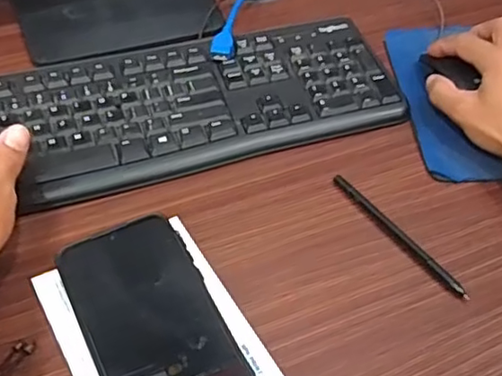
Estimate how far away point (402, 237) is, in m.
0.419
